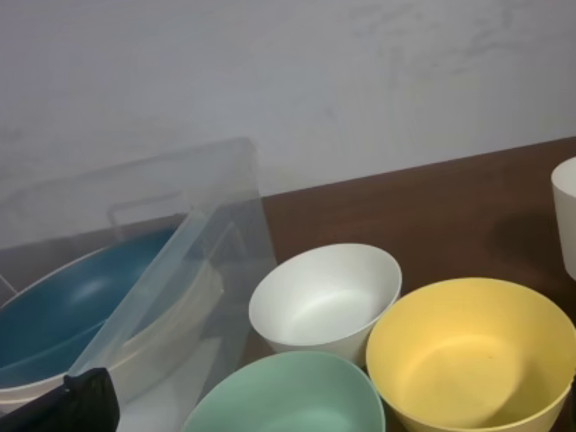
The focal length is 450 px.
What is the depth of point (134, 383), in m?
0.243
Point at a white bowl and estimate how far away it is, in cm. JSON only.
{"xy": [319, 303], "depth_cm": 40.2}
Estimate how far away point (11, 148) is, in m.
0.655
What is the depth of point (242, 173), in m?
0.392
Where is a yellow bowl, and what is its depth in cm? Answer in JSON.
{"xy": [473, 344], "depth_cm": 31.7}
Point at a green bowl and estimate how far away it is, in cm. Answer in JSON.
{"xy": [285, 424], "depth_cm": 29.7}
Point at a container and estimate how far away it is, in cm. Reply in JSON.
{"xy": [171, 337], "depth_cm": 28.2}
